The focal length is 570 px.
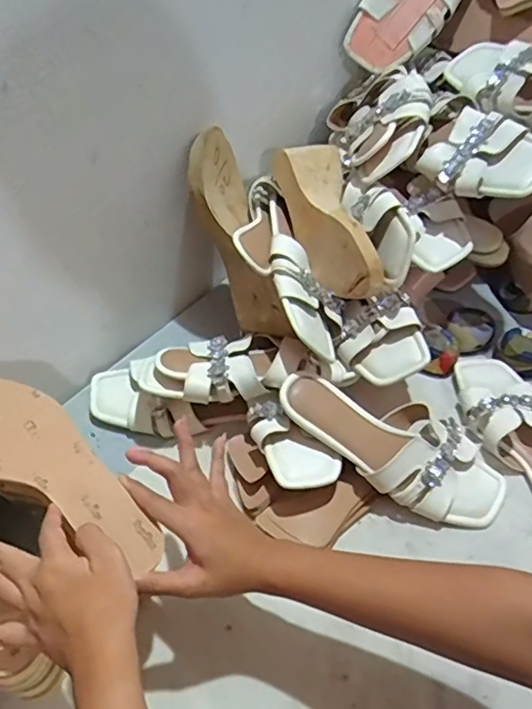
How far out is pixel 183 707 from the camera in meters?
0.468

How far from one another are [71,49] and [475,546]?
560 millimetres

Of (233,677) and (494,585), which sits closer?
(494,585)

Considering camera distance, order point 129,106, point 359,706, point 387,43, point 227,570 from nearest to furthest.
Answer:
point 227,570
point 359,706
point 129,106
point 387,43

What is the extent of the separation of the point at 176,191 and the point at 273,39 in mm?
192

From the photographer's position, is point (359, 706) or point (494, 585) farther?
point (359, 706)

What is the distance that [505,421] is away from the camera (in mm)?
596

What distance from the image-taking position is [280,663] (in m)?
0.499

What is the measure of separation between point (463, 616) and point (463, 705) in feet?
0.562

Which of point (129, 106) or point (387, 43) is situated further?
point (387, 43)

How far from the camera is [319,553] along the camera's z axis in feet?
1.415

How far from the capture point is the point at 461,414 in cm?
63.2

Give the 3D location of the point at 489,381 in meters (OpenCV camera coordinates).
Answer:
(0.249, 0.030, 0.632)

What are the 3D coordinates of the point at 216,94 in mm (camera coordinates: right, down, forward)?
(-51, -269, 586)

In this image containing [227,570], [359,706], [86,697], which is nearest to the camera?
[86,697]

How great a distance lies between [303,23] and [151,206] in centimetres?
26.2

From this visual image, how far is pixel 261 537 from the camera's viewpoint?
1.441 ft

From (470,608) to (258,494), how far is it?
260 mm

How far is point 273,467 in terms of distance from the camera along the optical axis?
559 millimetres

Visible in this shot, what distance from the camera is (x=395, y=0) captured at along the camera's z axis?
25.25 inches

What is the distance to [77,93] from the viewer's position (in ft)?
1.526

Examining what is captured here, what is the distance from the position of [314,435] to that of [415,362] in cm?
13.0

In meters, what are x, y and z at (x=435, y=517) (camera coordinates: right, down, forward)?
(0.167, 0.161, 0.556)
